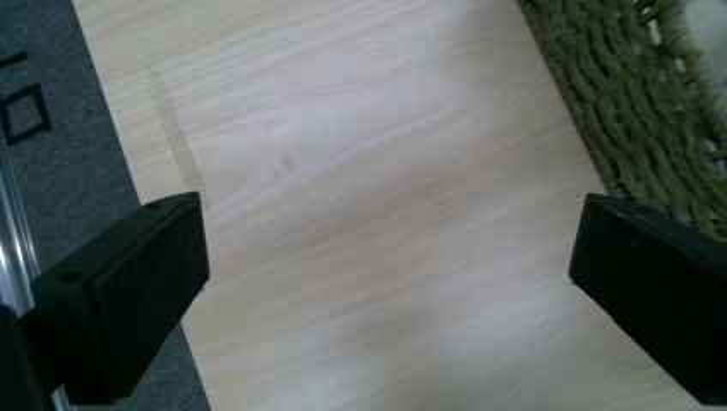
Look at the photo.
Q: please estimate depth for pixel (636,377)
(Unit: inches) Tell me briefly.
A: The picture puts pixel (636,377) at a depth of 7.3 in.
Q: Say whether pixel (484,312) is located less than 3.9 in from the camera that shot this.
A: Nope
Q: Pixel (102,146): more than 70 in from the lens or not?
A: Nope
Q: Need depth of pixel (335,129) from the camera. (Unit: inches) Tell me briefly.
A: Looking through the camera, pixel (335,129) is about 8.0 in away.
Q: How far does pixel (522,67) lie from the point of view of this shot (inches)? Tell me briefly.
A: Pixel (522,67) sits 8.0 in from the camera.
